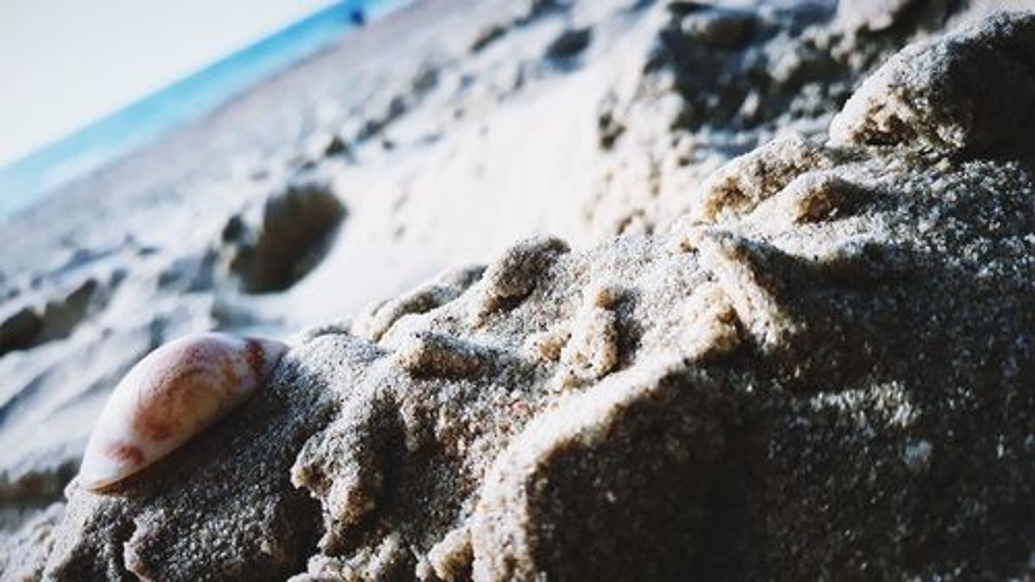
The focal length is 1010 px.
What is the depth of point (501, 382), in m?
0.109
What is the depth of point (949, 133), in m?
0.113
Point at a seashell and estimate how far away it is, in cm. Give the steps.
Position in the image: (172, 400)
Opposite edges: (79, 471), (272, 340)
Size in the image = √((272 - 79)² + (471 - 340)²) = 233 px
Physical size ≈ 2.8 cm
Distance from the camera = focal length × physical size / size in the image = 1010 × 2.8 / 233 = 12.1 cm
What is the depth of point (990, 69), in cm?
11.2
